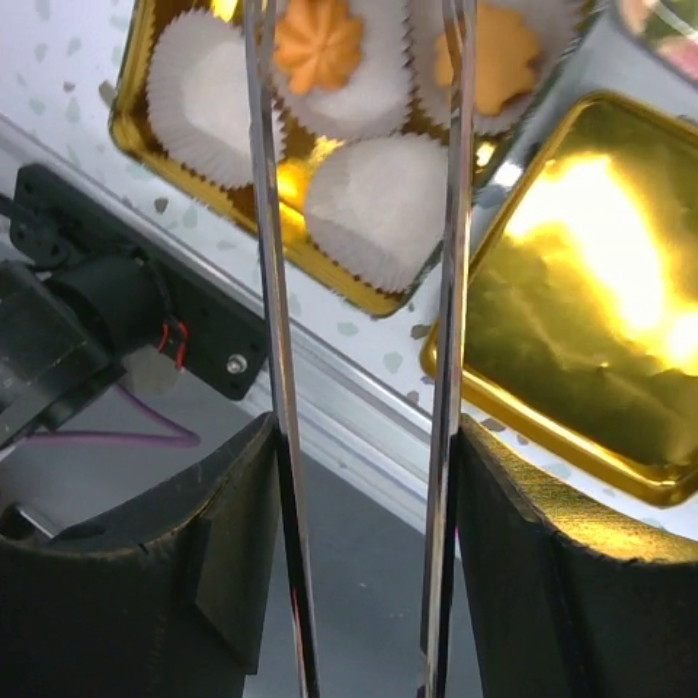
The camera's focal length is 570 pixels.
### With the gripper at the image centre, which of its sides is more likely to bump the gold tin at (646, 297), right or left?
right

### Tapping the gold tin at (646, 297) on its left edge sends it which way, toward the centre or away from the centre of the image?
away from the centre

